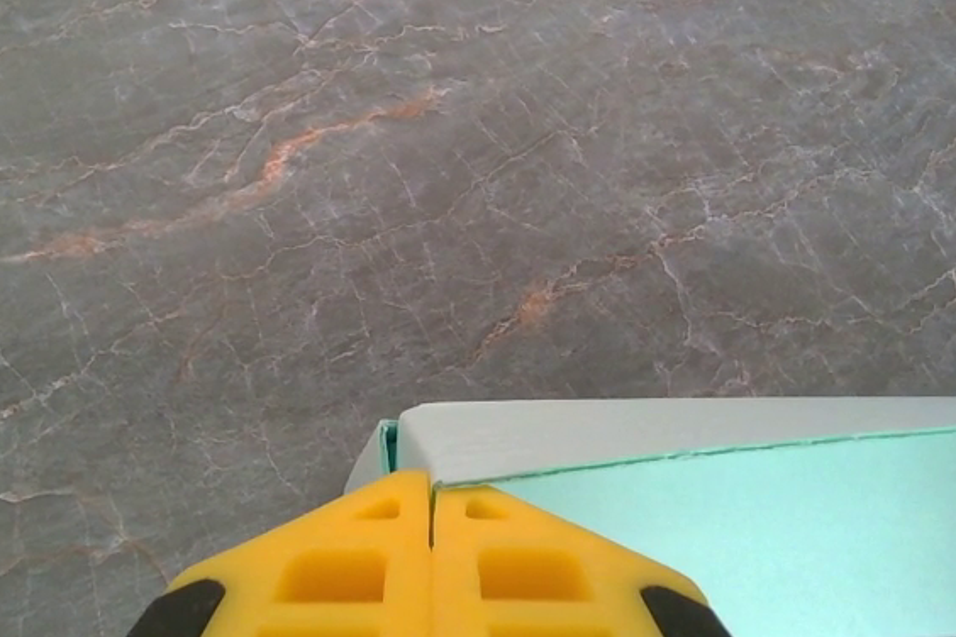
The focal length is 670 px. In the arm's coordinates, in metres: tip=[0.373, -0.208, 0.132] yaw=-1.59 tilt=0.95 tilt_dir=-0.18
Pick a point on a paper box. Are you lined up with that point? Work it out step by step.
Paper box: pixel (770, 536)
Where the gripper would land if lowered straight down: (349, 568)
Gap right in the image ≈ 0.066 m
Gap up in the image ≈ -0.001 m
Image right, in the arm's axes = (cos(yaw), sin(yaw)) = (cos(-1.59), sin(-1.59)) = (-0.019, -1.000)
Image up, in the arm's axes = (-sin(yaw), cos(yaw)) = (1.000, -0.019)
Move = gap right × image right + gap up × image up = 0.066 × (-0.019, -1.000) + (-0.001) × (1.000, -0.019) = (-0.002, -0.066) m
Target = tip + move = (0.373, -0.208) + (-0.002, -0.066) = (0.371, -0.274) m
Length of the move = √((-0.002)² + (-0.066)²) = 0.066 m
Lined up (within 0.02 m)? 0.066 ≥ 0.02, so no
